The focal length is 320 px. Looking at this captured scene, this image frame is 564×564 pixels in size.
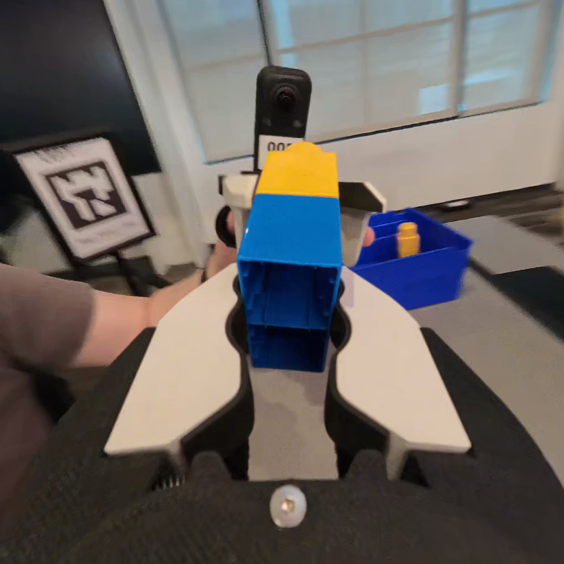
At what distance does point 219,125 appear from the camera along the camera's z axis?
272.0cm

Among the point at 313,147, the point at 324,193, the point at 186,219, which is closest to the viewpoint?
the point at 324,193

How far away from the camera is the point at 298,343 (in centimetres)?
13.7

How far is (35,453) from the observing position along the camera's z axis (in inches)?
13.93

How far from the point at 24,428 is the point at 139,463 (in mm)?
406

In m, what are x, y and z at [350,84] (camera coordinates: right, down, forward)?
(0.569, -1.639, 2.614)

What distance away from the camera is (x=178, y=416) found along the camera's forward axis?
69 millimetres

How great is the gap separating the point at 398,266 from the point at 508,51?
3.253 metres

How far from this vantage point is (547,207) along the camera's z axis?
2568 mm

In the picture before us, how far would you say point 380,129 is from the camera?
2764mm

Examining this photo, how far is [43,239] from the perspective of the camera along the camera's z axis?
2.614m

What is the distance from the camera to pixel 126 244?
95.0 cm

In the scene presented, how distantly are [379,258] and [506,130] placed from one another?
2.983m

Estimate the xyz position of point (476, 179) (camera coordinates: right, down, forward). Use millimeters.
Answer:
(1819, -954, 2889)

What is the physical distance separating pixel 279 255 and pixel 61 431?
0.066 meters

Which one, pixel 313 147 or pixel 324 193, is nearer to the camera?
pixel 324 193

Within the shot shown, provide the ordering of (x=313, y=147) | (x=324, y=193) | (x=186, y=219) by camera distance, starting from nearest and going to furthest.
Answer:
(x=324, y=193) < (x=313, y=147) < (x=186, y=219)

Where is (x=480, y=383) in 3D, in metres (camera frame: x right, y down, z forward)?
(0.048, 0.024, 0.074)

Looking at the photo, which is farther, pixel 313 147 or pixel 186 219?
pixel 186 219

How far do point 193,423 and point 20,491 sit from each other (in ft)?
0.099

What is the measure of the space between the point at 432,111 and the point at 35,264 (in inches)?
141.74

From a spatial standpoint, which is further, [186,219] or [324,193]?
[186,219]

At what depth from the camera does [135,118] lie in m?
1.298
